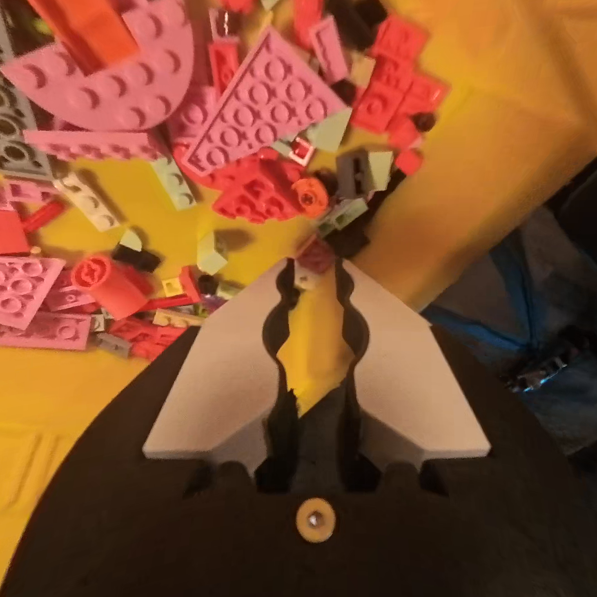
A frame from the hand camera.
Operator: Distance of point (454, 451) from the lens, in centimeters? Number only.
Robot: 6.2
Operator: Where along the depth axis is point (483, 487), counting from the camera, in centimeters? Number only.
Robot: 5.6
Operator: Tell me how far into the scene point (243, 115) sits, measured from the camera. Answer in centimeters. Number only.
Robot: 10.6
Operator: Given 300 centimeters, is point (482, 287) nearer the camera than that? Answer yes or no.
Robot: Yes
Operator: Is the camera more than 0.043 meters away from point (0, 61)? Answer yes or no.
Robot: Yes
